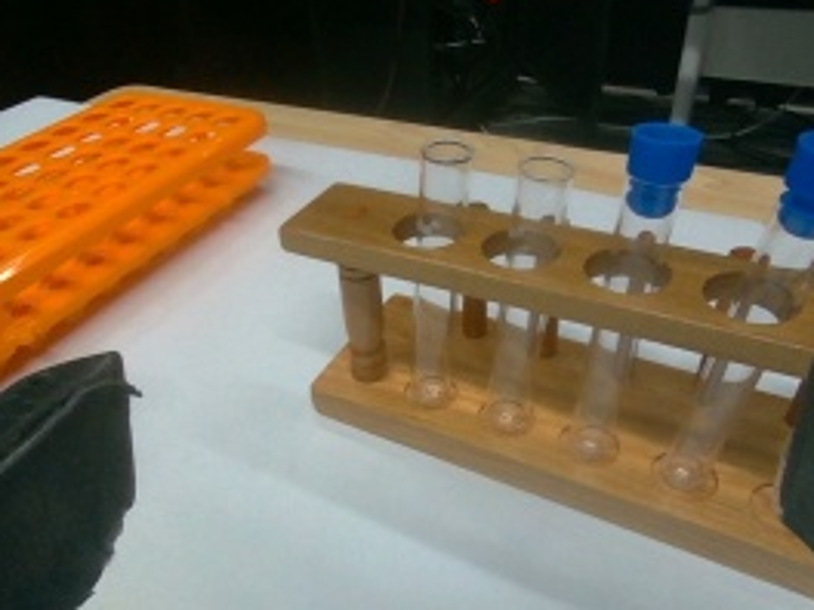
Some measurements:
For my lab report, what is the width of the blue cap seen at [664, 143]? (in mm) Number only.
15
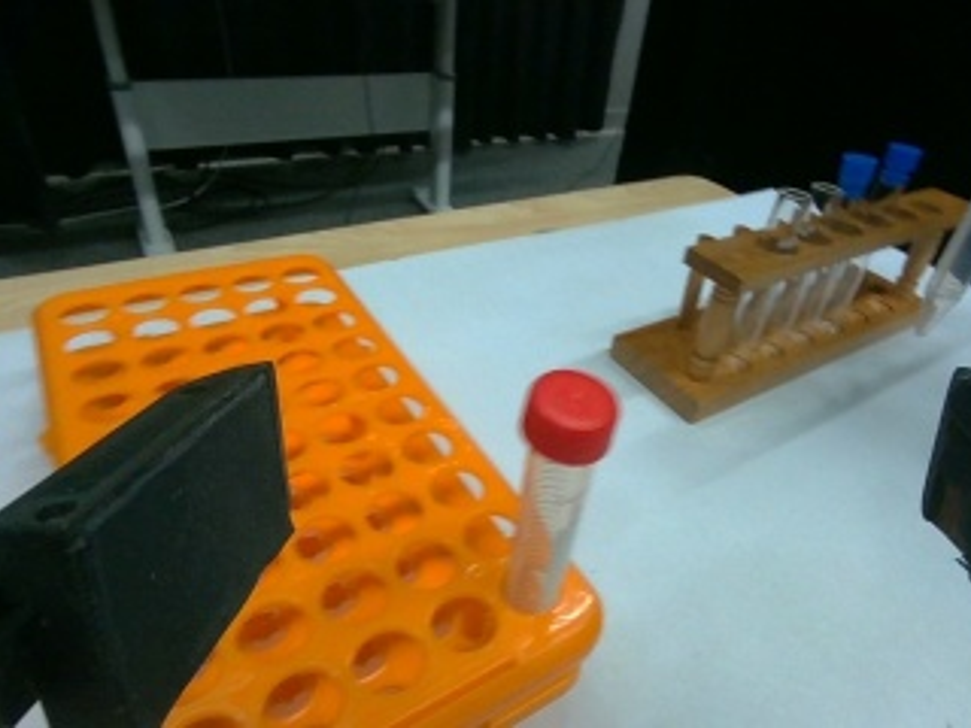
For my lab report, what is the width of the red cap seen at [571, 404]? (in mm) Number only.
18
